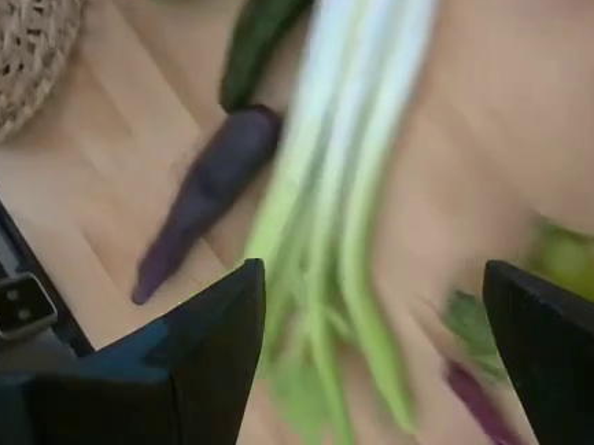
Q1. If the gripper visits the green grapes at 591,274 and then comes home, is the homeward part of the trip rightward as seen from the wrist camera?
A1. no

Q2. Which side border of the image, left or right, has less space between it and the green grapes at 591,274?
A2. right

